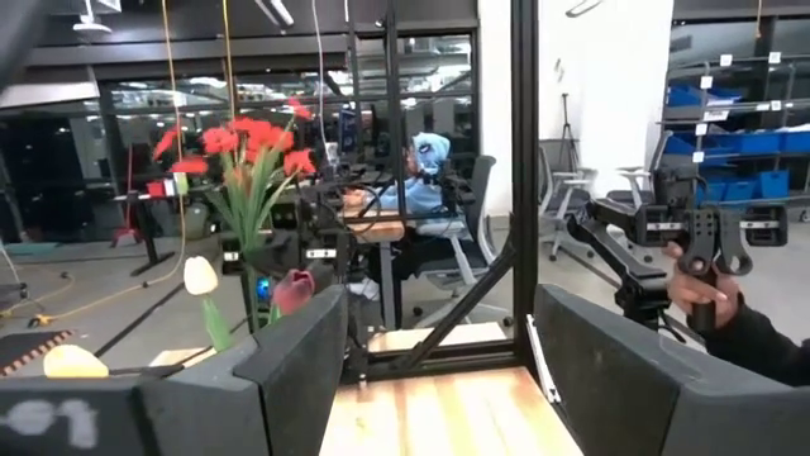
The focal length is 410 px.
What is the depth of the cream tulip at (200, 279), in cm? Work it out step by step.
Real size ≈ 4.5 cm
Edge pixels: (200, 256), (200, 295)
Size in pixels = 295 - 256 = 39 px
Distance from the camera = focal length × real size / size in pixels = 410 × 4.5 / 39 = 47.3 cm
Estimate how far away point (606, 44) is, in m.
4.120
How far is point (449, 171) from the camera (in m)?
2.187
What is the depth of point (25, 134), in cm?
443.4
